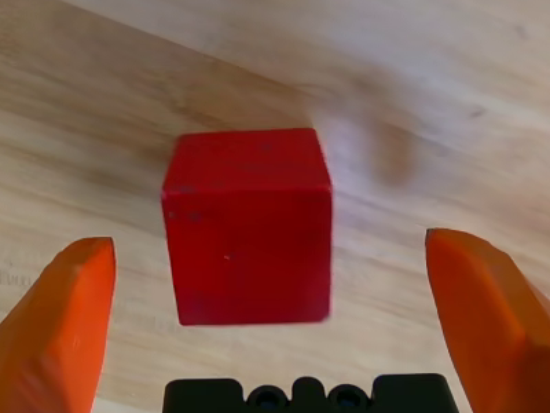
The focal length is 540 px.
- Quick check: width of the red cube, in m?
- 0.038 metres
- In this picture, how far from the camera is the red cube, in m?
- 0.123 metres
